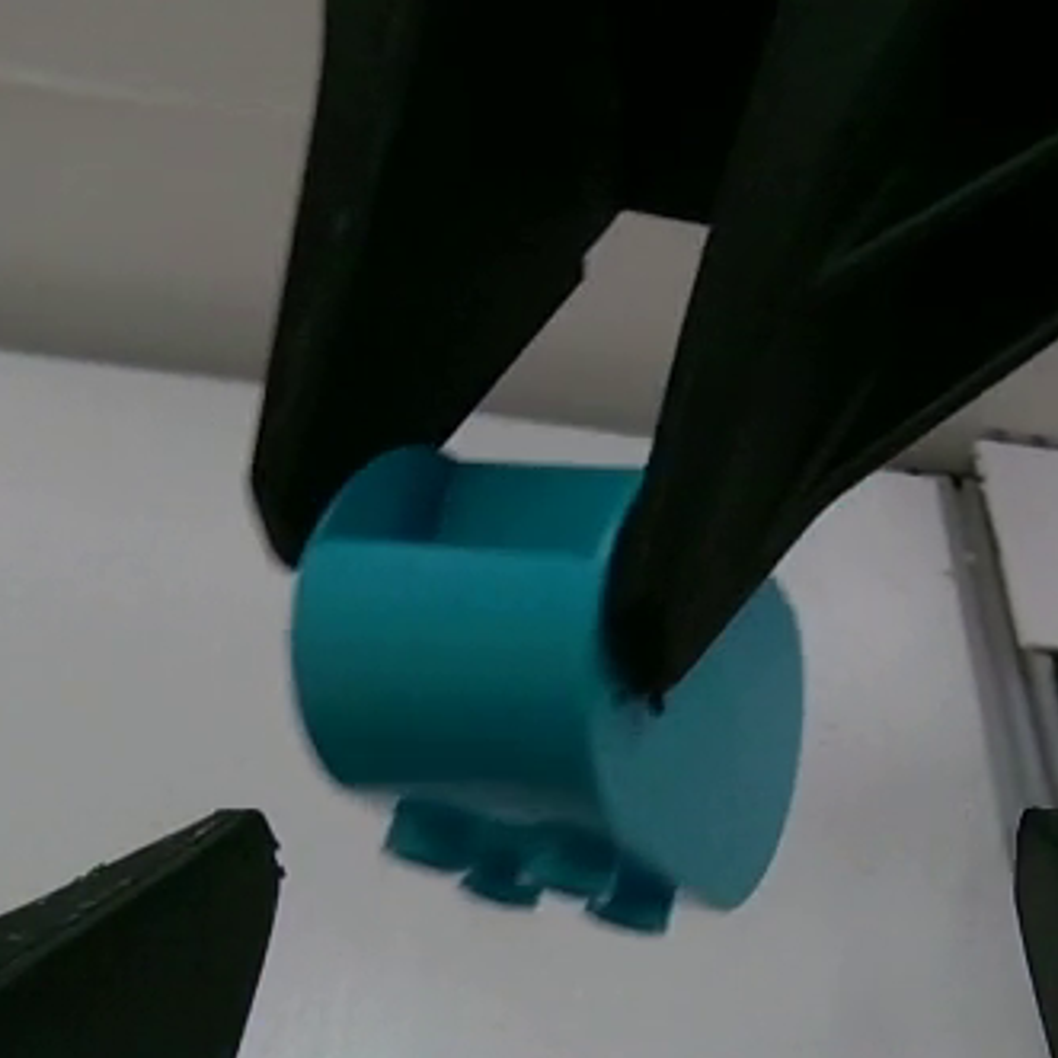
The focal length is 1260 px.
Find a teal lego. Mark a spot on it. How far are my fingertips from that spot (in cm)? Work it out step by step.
Where the fingertips would meet: at (634, 835), depth ≈ 14.9 cm
Teal lego: at (465, 698), depth ≈ 11.2 cm
Ahead = object depth - fingertip depth = 11.2 - 14.9 = -3.7 cm
Right of the fingertips ≈ -1.4 cm
Down from the fingertips ≈ -1.6 cm
Straight-line distance = √(ahead² + right² + down²) = √((-3.7)² + (-1.4)² + (-1.6)²) = 4.3 cm
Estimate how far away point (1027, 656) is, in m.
0.708
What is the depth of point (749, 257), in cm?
10.6
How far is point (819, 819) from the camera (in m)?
0.613
